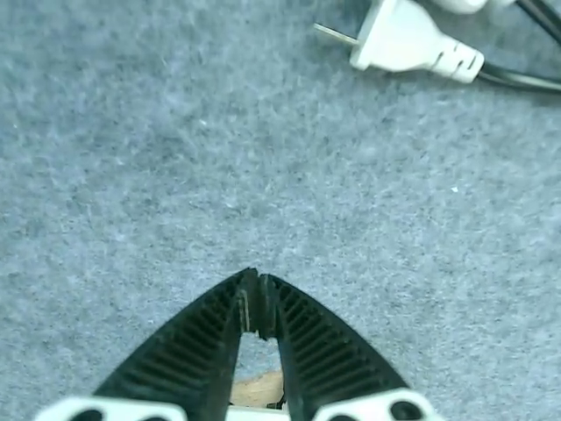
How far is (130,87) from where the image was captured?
0.131m

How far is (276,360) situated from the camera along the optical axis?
0.619 ft

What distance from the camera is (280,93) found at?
13.2cm

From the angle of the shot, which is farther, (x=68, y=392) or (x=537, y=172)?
(x=68, y=392)

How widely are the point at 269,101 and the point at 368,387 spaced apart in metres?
0.092

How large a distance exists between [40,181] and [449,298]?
0.558 feet

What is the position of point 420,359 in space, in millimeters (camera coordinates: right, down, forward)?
(61, 69, 186)

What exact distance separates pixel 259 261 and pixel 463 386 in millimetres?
121

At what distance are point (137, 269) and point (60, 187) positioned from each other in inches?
1.72

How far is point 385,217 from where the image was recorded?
153mm

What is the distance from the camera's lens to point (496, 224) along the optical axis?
153mm

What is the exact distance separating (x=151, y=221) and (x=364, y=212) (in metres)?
0.083

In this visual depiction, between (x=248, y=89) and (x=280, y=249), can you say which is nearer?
(x=248, y=89)

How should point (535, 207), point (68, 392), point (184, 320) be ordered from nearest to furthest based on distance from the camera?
point (184, 320), point (535, 207), point (68, 392)

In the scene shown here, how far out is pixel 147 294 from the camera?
0.172m

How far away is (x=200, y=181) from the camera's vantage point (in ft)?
0.482

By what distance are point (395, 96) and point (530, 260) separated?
0.091 meters

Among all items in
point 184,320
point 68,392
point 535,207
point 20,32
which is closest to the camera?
point 184,320

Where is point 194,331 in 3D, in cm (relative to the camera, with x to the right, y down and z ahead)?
(-2.4, 2.9, 9.7)

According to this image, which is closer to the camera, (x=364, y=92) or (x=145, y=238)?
(x=364, y=92)

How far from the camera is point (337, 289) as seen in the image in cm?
17.0

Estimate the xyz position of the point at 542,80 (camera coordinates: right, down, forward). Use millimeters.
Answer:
(80, -42, 125)

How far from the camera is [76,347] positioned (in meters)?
0.187
